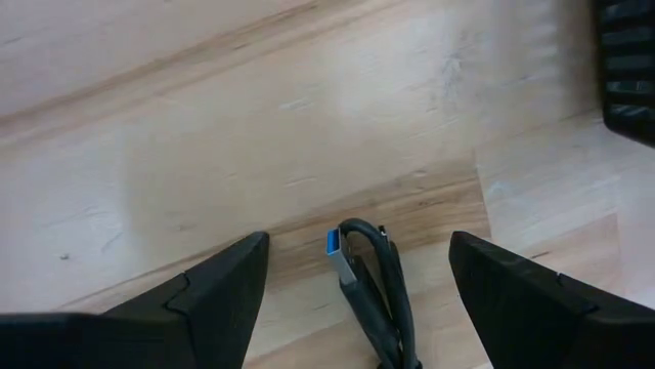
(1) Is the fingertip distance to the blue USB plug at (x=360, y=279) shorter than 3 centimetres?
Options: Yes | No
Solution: Yes
